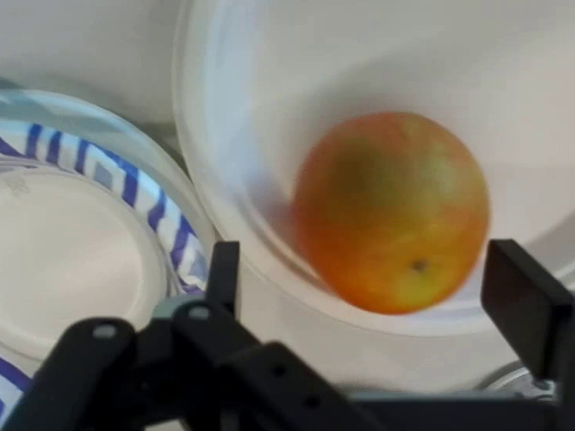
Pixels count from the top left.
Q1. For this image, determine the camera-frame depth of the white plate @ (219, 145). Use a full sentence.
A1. The camera sees the white plate @ (219, 145) at a depth of 9.2in.

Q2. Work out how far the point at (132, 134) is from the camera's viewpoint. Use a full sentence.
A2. Along the camera's viewing axis, the point at (132, 134) is 8.9in out.

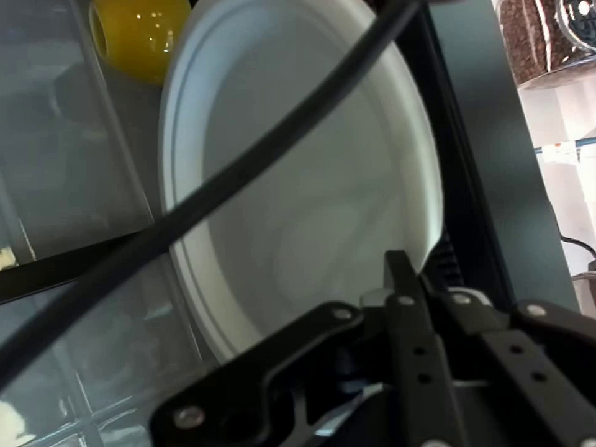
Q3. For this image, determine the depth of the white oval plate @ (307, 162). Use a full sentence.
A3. The camera sees the white oval plate @ (307, 162) at a depth of 8.1in.

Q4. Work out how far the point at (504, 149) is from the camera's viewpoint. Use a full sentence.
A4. Along the camera's viewing axis, the point at (504, 149) is 7.6in out.

